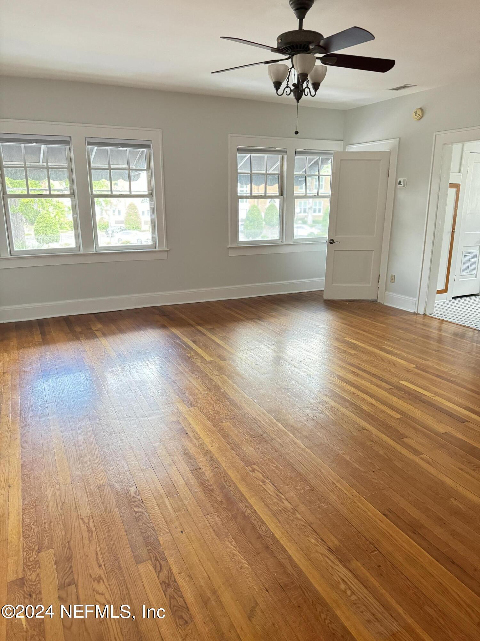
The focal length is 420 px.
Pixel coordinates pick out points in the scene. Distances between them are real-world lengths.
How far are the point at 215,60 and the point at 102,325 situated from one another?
10.4 ft

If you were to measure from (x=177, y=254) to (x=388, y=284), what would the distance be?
3137 mm

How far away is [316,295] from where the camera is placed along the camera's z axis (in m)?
6.85

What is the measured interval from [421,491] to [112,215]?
490 centimetres

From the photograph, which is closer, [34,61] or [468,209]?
[34,61]

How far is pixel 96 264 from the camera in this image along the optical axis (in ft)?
18.4

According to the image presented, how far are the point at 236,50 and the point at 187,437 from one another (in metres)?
3.52

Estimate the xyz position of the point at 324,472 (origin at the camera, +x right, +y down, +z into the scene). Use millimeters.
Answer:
(478, 862, 2389)

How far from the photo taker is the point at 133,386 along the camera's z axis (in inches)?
137

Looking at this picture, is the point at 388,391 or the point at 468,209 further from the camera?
the point at 468,209

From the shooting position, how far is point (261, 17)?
10.6 ft

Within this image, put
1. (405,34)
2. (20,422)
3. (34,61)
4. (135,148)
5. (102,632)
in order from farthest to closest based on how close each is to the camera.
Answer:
(135,148) → (34,61) → (405,34) → (20,422) → (102,632)

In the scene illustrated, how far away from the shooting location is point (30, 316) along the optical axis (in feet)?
17.6

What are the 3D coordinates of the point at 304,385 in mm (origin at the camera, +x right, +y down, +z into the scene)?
(543, 543, 3527)

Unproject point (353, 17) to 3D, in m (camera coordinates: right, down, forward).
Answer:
(0.86, -2.30, 3.20)

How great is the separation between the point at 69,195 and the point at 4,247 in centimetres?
101

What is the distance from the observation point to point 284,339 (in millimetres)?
4684

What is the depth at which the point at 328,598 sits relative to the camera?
1.62 meters

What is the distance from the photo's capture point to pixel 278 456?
2.54 meters

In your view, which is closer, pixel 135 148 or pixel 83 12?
pixel 83 12

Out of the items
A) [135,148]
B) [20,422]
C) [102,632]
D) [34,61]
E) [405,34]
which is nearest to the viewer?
[102,632]

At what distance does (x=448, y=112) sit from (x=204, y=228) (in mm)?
3401

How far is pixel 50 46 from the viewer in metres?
3.86
